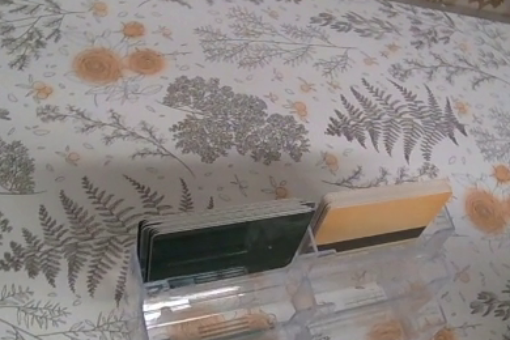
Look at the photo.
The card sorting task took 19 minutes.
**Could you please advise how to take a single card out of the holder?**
Grip its top edge and lift straight up

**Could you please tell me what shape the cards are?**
Rectangular with rounded corners

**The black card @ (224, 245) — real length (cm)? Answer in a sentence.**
I'd put the black card @ (224, 245) at 9.1cm.

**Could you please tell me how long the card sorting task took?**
19 minutes

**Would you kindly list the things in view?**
Dark cards, yellow-orange cards, clear plastic holder, floral-patterned surface

